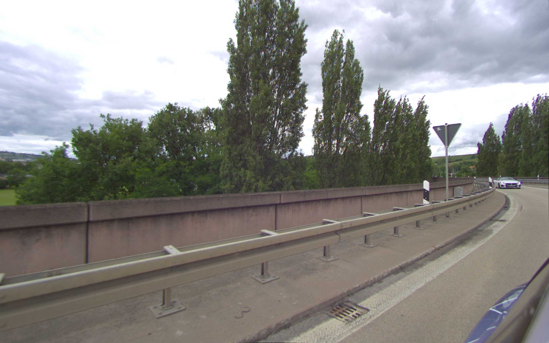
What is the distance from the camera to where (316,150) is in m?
28.6

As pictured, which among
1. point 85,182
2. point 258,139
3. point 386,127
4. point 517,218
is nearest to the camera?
point 517,218

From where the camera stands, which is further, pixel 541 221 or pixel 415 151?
pixel 415 151

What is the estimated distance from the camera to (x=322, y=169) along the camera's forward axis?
93.3 feet

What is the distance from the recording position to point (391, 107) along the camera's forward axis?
35.9 metres

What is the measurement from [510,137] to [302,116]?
232 ft

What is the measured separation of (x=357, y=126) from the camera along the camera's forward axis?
92.5ft

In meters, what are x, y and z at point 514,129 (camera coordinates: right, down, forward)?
(56.07, -8.48, 65.38)

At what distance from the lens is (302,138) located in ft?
60.7

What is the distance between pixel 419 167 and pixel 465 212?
1530 inches

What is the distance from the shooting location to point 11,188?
19414 mm

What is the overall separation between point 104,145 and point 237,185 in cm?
1167

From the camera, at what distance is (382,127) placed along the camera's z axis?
3585 centimetres

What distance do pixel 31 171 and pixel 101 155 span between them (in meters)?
5.05

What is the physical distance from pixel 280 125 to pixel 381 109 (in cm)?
2406

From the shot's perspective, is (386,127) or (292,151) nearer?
(292,151)

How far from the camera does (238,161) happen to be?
701 inches

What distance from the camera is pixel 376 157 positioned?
1409 inches

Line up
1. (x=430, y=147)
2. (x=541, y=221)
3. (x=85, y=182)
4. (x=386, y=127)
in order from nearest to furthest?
(x=541, y=221), (x=85, y=182), (x=386, y=127), (x=430, y=147)

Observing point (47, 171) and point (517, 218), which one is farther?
point (47, 171)

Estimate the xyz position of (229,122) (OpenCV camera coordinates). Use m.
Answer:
(-2.66, -2.83, 18.39)

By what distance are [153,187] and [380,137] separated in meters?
27.9

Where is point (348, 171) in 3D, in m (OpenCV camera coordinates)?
(7.46, 0.27, 27.39)
